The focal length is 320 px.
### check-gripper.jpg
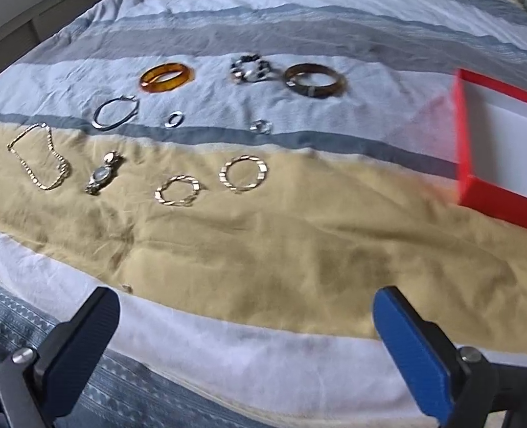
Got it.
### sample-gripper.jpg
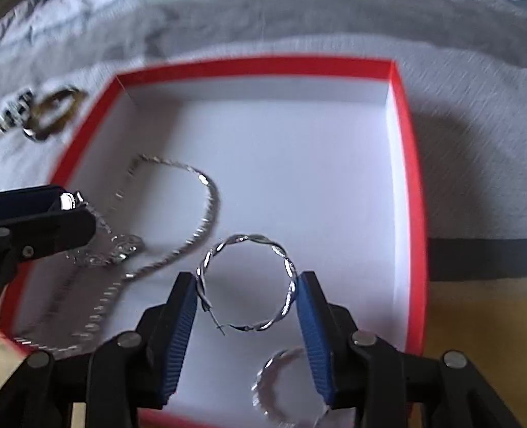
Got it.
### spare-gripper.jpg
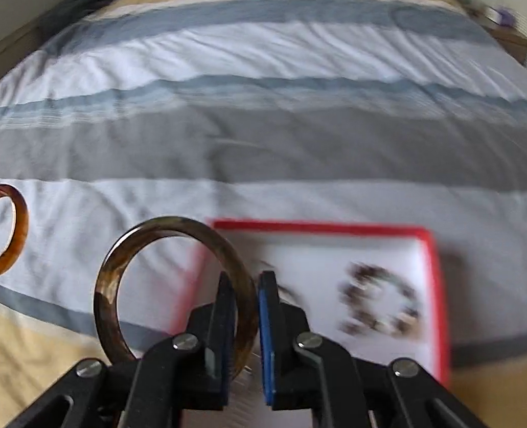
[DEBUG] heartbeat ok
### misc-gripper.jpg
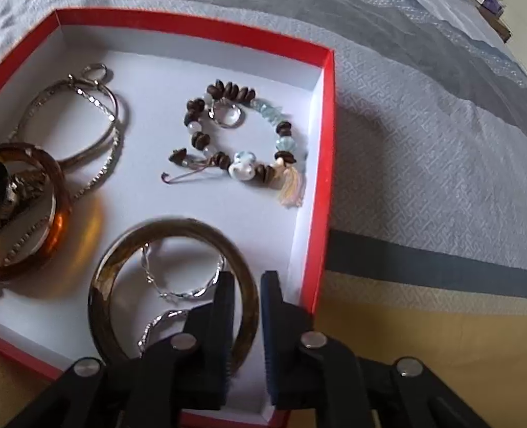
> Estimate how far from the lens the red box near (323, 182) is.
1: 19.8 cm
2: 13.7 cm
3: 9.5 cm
2
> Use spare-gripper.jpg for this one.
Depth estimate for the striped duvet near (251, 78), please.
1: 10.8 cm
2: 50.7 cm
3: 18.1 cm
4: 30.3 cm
2
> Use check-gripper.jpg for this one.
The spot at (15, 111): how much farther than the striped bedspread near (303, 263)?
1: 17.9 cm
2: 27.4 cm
1
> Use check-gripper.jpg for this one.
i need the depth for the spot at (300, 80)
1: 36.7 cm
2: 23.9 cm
1
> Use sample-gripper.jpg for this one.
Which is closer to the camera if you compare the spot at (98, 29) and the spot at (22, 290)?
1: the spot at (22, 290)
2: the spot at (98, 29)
1
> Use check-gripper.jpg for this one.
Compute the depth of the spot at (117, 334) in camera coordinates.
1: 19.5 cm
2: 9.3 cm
1
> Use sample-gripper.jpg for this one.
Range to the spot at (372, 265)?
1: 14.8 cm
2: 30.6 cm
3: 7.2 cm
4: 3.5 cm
1
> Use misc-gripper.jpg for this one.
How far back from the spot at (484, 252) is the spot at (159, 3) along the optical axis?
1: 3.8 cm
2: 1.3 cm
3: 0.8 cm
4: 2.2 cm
1
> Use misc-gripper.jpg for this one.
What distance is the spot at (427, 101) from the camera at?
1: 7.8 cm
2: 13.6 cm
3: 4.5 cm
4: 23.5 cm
4
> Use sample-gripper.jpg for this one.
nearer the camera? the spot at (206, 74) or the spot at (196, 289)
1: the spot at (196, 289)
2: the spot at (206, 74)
1
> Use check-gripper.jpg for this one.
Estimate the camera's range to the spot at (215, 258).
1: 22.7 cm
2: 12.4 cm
1
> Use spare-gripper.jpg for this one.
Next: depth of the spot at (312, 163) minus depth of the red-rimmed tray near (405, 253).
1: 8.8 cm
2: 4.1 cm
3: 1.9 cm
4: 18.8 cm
1
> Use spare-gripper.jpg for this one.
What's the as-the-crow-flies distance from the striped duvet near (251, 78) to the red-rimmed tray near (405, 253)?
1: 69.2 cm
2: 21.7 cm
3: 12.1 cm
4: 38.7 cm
4
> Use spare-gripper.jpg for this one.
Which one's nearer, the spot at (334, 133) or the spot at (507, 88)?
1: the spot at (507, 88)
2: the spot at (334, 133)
2
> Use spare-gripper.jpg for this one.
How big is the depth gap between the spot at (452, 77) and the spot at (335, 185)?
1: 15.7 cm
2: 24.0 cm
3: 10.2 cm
1
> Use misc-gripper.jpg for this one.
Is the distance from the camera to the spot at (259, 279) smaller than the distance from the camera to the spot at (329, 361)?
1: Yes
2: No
2
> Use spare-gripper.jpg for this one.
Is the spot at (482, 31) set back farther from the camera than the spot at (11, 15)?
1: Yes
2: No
2
